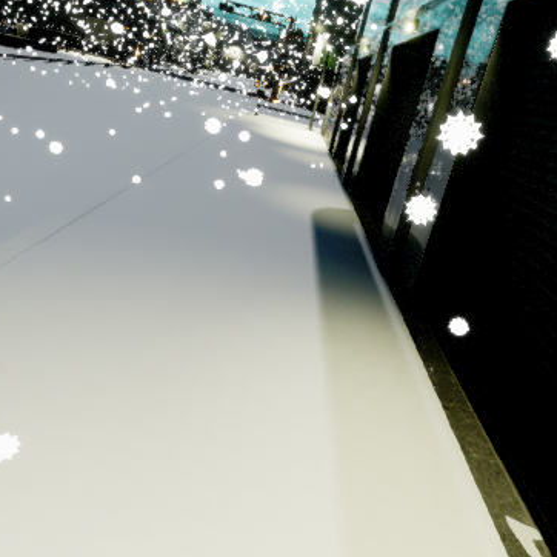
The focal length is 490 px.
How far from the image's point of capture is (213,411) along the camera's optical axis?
433cm

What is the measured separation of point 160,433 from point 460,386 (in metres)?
3.61

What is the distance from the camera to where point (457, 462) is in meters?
4.42

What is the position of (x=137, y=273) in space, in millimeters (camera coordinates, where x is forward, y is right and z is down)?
(6422, -1781, -109)

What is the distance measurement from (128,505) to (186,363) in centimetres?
164

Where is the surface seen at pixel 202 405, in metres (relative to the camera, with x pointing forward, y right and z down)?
(4.36, -0.63, 1.05)

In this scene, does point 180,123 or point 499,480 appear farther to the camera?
point 180,123

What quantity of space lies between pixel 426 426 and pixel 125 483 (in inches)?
108

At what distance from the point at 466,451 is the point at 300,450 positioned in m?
1.78

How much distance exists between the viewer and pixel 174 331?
210 inches

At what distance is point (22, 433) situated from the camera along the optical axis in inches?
145

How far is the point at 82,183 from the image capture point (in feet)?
33.7

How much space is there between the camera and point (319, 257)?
858 cm

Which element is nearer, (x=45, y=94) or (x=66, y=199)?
(x=66, y=199)

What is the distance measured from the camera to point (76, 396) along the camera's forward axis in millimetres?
4139

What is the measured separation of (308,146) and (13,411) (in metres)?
20.8

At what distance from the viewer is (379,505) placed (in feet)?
12.4

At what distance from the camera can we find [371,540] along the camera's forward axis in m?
3.49

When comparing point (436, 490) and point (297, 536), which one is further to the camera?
point (436, 490)

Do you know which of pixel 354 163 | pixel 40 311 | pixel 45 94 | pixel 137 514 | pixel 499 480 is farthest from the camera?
pixel 45 94

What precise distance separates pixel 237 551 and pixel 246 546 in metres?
0.07

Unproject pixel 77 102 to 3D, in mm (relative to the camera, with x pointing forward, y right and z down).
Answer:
(20726, -8507, -7599)

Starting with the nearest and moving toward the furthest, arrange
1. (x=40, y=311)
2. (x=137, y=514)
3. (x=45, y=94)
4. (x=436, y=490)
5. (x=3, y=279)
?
(x=137, y=514) < (x=436, y=490) < (x=40, y=311) < (x=3, y=279) < (x=45, y=94)
